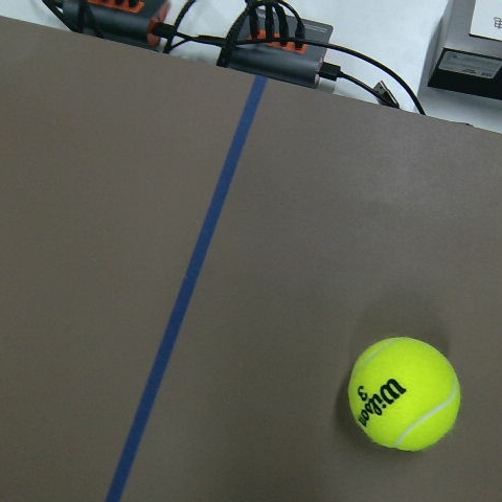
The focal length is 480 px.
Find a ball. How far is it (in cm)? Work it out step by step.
Position in the image: (405, 386)
Endpoints: (349, 381), (458, 405)
Apparent size = √((458 - 349)² + (405 - 381)²) = 112 px
True size ≈ 6.5 cm
Distance from the camera = focal length · true size / apparent size = 480 · 6.5 / 112 = 27.9 cm
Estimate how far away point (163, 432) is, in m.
0.343
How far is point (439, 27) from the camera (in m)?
0.471
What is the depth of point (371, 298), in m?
0.348
